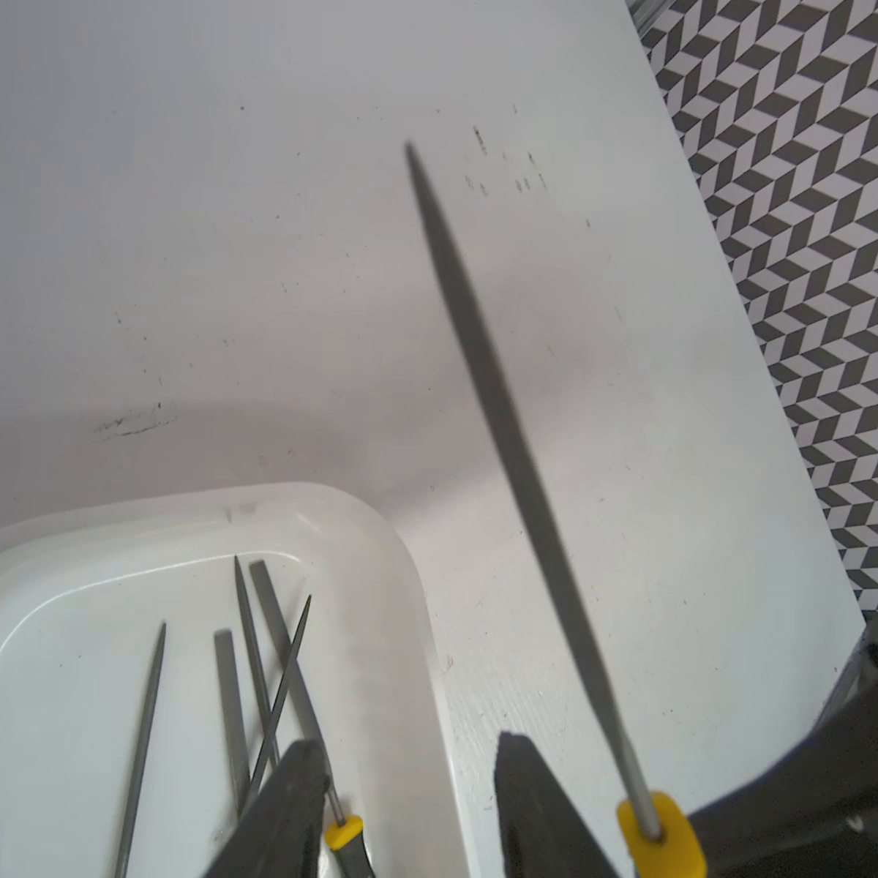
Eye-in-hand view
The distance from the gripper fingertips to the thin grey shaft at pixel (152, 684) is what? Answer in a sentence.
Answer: Right now, the thin grey shaft at pixel (152, 684) is 156 mm from the gripper tips.
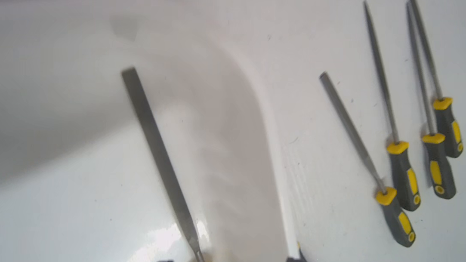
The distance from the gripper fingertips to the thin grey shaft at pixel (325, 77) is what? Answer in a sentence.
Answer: Right now, the thin grey shaft at pixel (325, 77) is 171 mm from the gripper tips.
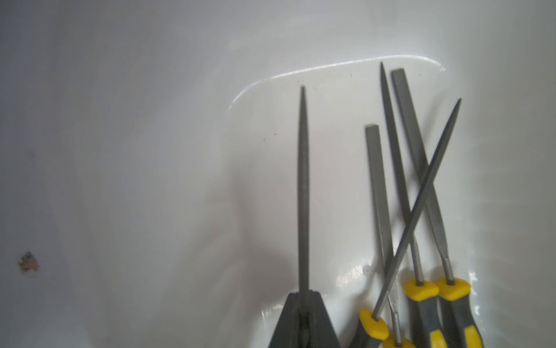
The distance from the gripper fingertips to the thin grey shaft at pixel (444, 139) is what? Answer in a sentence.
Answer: Right now, the thin grey shaft at pixel (444, 139) is 117 mm from the gripper tips.
